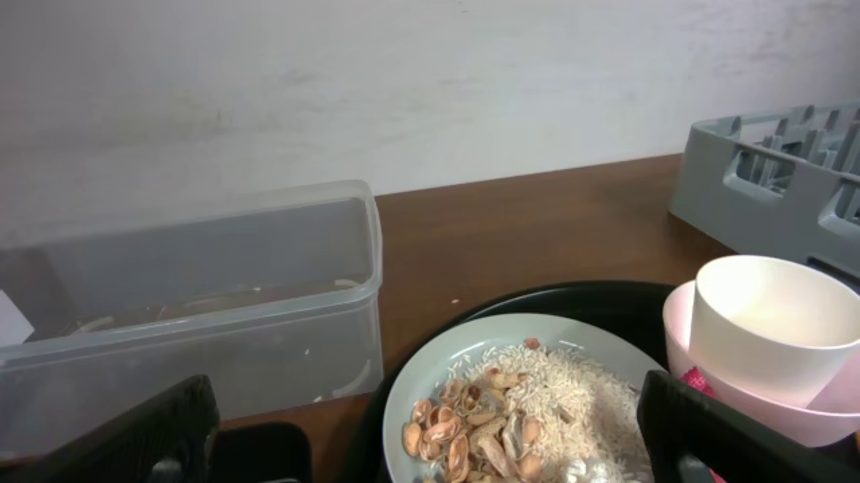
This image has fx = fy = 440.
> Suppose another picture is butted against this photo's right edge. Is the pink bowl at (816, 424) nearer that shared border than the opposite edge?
yes
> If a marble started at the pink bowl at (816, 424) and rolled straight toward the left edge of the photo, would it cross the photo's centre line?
yes
